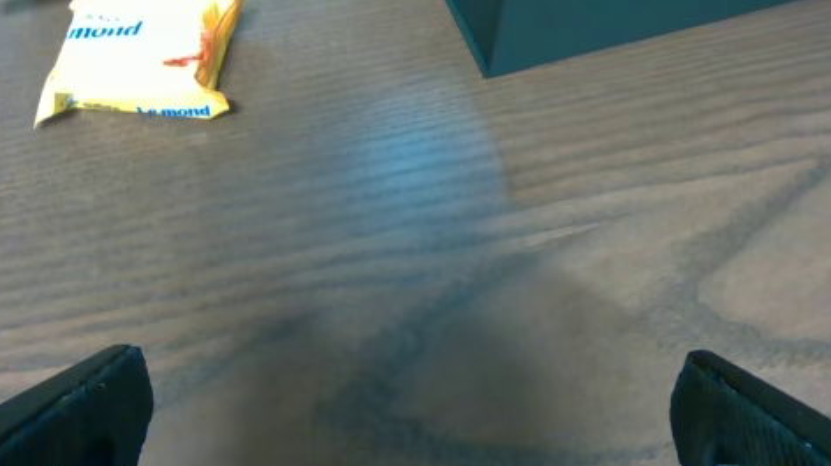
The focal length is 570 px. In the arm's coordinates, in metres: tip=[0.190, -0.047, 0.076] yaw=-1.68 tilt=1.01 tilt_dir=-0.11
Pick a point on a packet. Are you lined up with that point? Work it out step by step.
Packet: pixel (139, 62)
Going straight down, the gripper lands at: (399, 444)
Gap right in the image ≈ -0.100 m
Gap up in the image ≈ 0.127 m
Image right, in the arm's axes = (cos(yaw), sin(yaw)) = (cos(-1.68), sin(-1.68)) = (-0.109, -0.994)
Image up, in the arm's axes = (-sin(yaw), cos(yaw)) = (0.994, -0.109)
Move = gap right * image right + gap up * image up = -0.100 * (-0.109, -0.994) + 0.127 * (0.994, -0.109) = (0.137, 0.086) m
New position = tip + move = (0.190, -0.047) + (0.137, 0.086) = (0.327, 0.039) m
Distance to move = sqrt(0.137^2 + 0.086^2) = 0.162 m
Lined up (within 0.02 m)? 0.162 >= 0.02, so no
